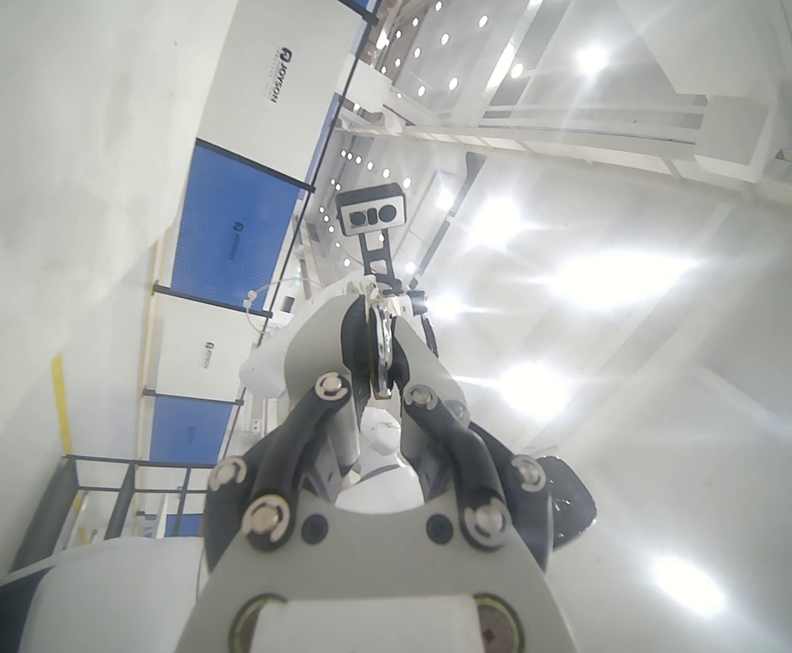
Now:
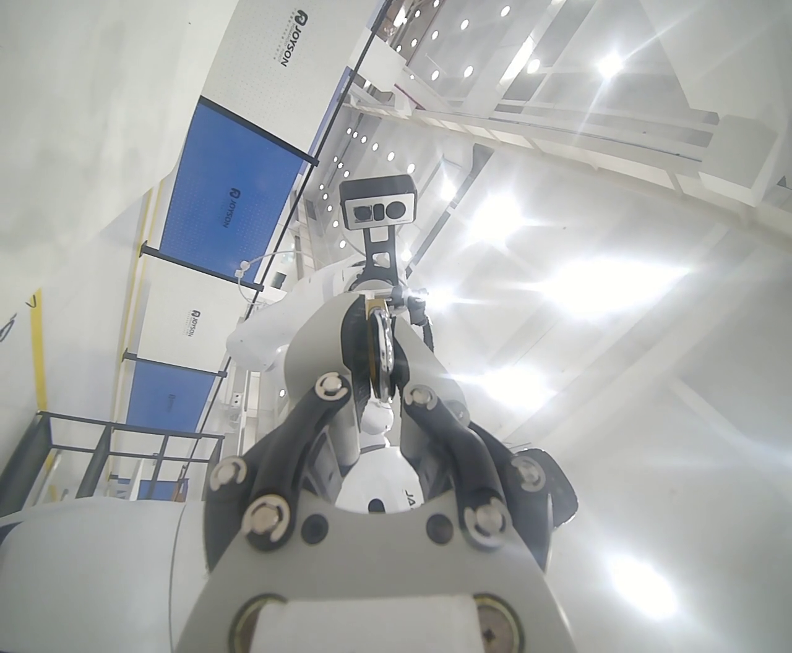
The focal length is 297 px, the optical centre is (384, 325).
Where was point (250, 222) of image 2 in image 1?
[255, 252]
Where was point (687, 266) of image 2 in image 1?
[694, 250]
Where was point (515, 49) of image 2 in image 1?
[496, 57]
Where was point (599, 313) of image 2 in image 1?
[611, 306]
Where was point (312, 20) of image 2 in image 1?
[297, 56]
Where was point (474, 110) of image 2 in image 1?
[463, 120]
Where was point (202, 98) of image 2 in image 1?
[198, 139]
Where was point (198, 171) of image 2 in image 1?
[202, 209]
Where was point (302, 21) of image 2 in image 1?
[287, 58]
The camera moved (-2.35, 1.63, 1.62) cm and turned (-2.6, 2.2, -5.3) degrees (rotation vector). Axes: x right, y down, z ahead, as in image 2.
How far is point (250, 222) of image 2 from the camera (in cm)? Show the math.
In image 1: (255, 252)
Lens distortion: small
With the camera's turn undone = (255, 252) rotated by (2.6, -2.2, 5.3) degrees = (248, 224)
Disparity in x = 248 - 250 = -2 px, too small to triangulate
Estimated depth ≈ 293.0 cm
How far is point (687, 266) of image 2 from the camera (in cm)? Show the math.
In image 1: (694, 250)
Lens distortion: too large to triangulate
Estimated depth ≈ 337.2 cm
